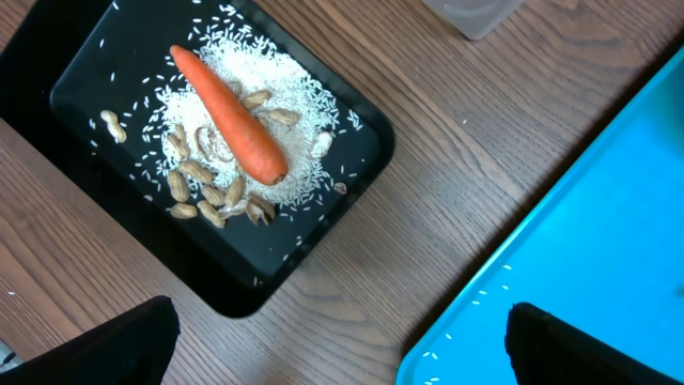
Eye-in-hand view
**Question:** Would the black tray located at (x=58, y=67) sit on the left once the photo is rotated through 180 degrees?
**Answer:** no

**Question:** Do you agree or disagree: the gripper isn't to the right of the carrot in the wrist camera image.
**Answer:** disagree

